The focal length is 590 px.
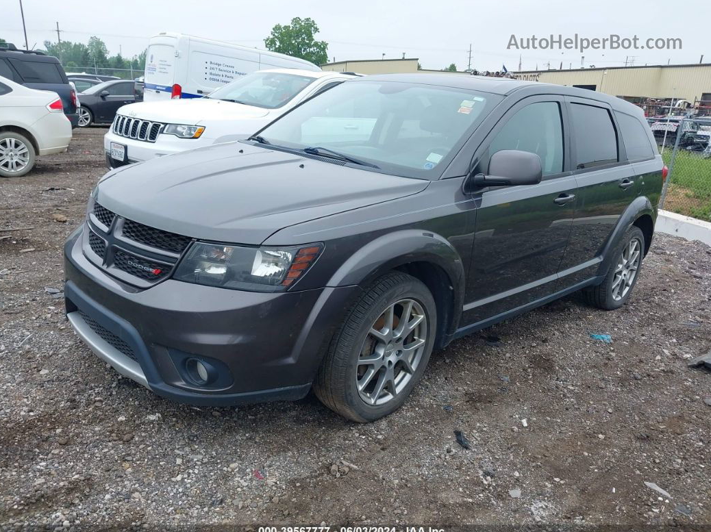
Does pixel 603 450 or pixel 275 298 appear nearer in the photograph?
pixel 275 298

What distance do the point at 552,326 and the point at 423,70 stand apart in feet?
174

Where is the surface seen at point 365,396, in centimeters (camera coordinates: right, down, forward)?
(5, 67, 303)

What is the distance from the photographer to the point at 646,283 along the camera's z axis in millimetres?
6125

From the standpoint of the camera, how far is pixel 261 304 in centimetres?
247

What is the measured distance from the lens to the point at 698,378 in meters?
4.09

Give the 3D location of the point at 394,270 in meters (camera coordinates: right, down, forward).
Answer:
(0.20, 0.02, 2.98)

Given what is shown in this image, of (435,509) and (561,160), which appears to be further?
(561,160)

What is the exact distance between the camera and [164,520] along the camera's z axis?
2.38 meters

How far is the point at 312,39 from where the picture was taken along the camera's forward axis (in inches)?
2904

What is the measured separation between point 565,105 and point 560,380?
1.89m

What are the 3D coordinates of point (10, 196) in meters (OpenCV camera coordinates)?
(-4.44, -0.89, 7.59)

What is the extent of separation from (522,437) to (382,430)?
771 mm

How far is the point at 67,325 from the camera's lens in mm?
3929

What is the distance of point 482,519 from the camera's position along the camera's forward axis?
8.39 feet

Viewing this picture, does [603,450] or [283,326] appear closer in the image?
[283,326]

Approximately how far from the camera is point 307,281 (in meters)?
2.55

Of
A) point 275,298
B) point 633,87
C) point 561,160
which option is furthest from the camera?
point 633,87

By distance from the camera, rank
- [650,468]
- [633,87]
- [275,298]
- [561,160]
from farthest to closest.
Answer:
[633,87]
[561,160]
[650,468]
[275,298]

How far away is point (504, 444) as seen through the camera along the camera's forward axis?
3111 millimetres

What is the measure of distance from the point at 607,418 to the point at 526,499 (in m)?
1.04

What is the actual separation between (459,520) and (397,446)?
54cm

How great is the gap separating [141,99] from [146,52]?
1816mm
